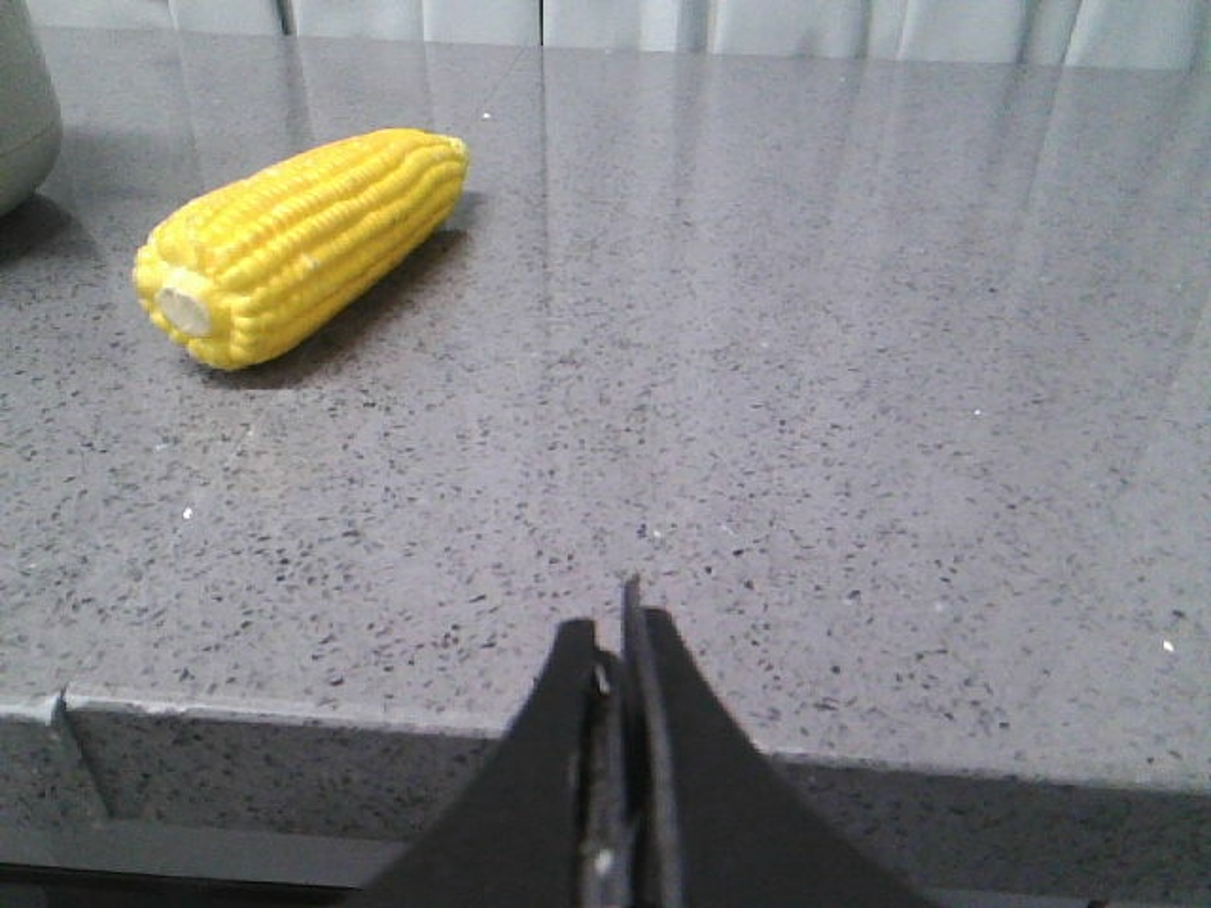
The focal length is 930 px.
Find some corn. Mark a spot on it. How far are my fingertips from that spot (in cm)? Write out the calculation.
Where the fingertips would meet: pixel (623, 687), depth ≈ 11.7 cm
Corn: pixel (258, 260), depth ≈ 26.6 cm
Ahead = object depth − fingertip depth = 26.6 − 11.7 = 14.9 cm
Right of the fingertips ≈ -10.0 cm
Down from the fingertips ≈ -8.1 cm
Total distance = √(ahead² + right² + down²) = √(14.9² + (-10.0)² + (-8.1)²) = 19.7 cm
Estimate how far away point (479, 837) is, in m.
0.07
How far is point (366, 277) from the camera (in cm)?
31.7
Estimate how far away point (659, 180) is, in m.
0.46
